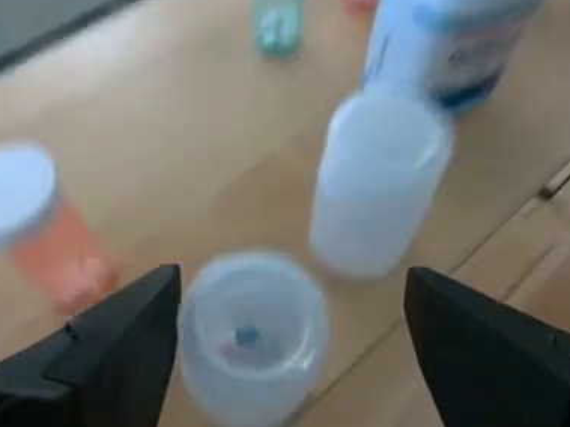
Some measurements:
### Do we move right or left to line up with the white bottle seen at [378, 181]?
Right.

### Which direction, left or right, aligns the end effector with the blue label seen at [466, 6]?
Right.

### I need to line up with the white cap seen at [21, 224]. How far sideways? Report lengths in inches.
2.6 in to the left.

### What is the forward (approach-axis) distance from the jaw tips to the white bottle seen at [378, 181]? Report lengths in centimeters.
Around 2.1 cm.

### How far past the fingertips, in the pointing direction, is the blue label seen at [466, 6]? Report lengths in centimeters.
Around 6.8 cm.

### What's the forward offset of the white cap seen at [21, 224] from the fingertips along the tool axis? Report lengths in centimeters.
Around 0.9 cm.

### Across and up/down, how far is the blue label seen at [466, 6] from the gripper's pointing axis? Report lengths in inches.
2.2 in to the right, 2.4 in up.

